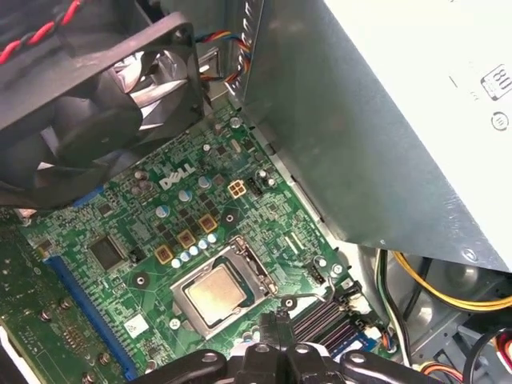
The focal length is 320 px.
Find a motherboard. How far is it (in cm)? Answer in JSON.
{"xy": [198, 242], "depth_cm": 22.6}
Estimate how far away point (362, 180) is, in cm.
14.9
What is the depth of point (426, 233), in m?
0.13
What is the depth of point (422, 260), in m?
0.26
